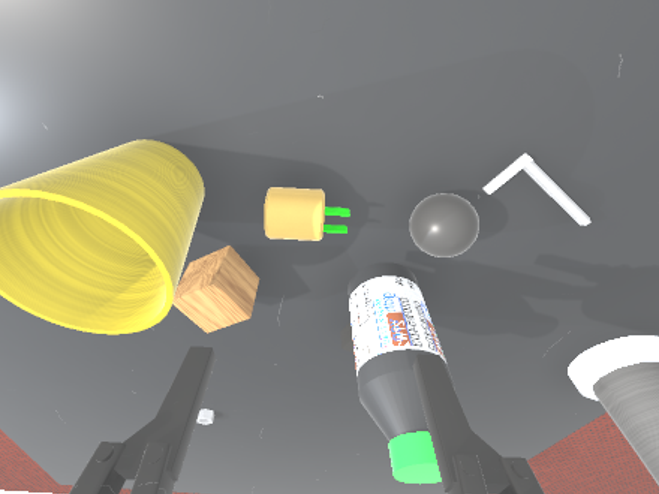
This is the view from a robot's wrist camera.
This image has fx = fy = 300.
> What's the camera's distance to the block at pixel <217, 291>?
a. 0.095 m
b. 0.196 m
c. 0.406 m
b
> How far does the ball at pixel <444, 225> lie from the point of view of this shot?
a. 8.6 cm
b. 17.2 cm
b
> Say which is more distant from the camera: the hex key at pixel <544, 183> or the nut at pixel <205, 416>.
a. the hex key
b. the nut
b
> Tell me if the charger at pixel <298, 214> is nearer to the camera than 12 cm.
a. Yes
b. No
b
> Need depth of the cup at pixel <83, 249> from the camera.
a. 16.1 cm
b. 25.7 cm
a
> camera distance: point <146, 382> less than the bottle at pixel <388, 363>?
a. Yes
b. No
b
